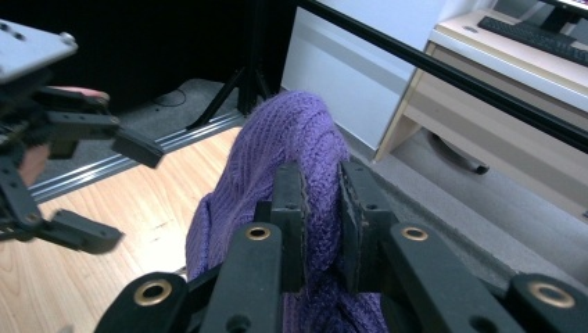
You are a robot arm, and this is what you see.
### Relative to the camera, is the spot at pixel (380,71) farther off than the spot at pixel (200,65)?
No

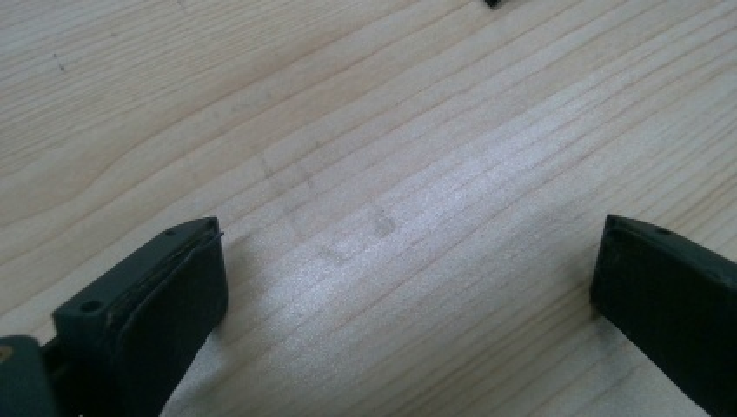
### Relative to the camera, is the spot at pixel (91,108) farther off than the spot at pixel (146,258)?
Yes

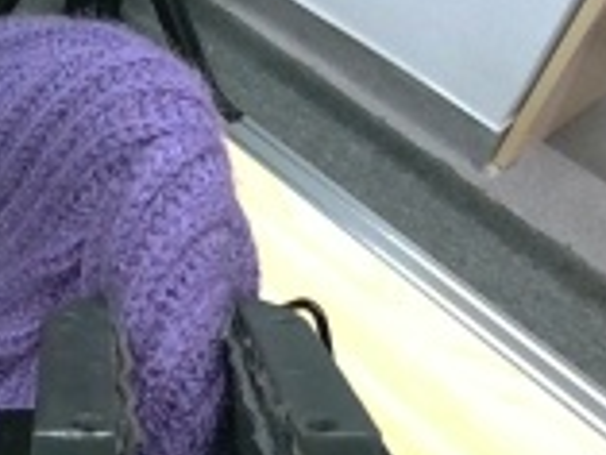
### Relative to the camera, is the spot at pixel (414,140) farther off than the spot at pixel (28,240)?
Yes

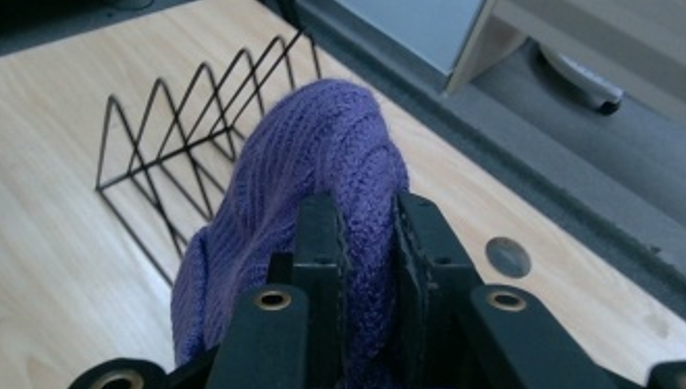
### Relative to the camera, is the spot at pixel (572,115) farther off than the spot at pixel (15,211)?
Yes

